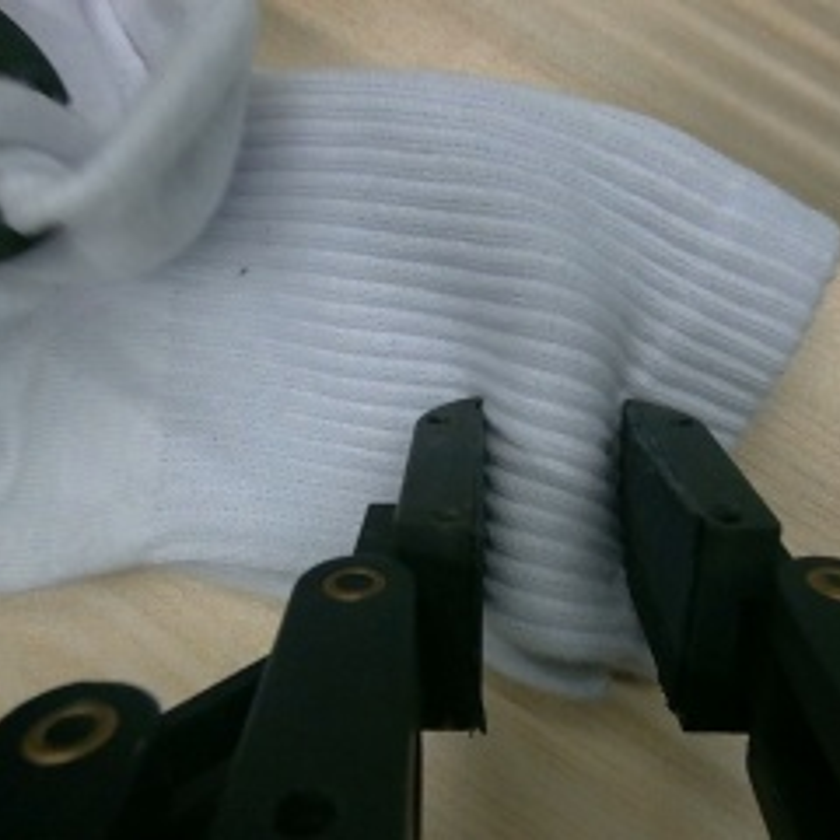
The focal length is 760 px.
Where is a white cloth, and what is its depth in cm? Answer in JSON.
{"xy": [358, 260], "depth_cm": 9.6}
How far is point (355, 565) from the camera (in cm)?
6.8
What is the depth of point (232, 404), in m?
0.098
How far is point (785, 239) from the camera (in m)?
0.093
